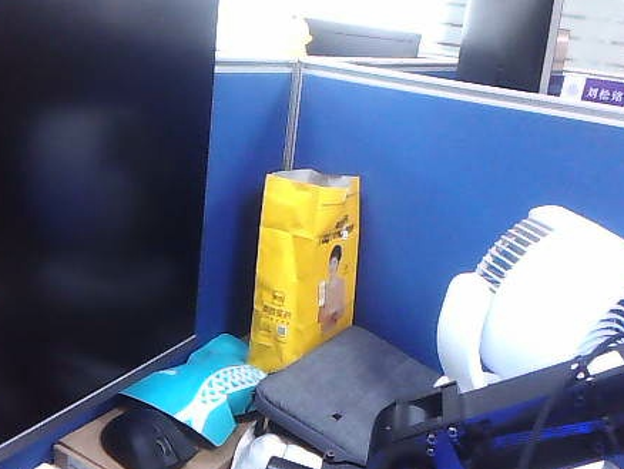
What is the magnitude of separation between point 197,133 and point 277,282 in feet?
1.056

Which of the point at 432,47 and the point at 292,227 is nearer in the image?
the point at 292,227

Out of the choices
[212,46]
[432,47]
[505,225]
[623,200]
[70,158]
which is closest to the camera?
[70,158]

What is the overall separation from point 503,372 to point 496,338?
0.042 metres

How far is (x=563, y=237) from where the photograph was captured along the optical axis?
0.670 m

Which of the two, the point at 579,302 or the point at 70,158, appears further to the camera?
the point at 579,302

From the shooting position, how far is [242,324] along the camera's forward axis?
1.012m

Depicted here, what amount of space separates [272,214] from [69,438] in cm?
37.2

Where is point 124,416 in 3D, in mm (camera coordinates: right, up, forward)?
(-220, -214, 752)

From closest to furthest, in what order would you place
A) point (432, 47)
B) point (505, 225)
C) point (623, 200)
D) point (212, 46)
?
1. point (212, 46)
2. point (623, 200)
3. point (505, 225)
4. point (432, 47)

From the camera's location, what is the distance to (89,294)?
0.532 meters

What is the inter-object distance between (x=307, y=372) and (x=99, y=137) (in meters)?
0.424

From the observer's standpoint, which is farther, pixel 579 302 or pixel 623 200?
pixel 623 200

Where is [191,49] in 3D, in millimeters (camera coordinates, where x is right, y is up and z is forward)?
(-104, 160, 568)

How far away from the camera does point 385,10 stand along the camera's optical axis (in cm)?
225.1

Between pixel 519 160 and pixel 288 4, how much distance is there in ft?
5.881

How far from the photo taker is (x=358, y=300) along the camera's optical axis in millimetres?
992

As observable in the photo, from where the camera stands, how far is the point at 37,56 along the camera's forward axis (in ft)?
1.406

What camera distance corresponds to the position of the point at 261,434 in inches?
30.51

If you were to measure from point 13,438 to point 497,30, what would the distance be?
856 millimetres

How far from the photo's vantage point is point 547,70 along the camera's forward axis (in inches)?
34.33

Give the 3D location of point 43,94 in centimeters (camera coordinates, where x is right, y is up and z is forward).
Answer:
(-18.0, 9.3, 44.0)

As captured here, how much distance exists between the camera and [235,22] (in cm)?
253.6
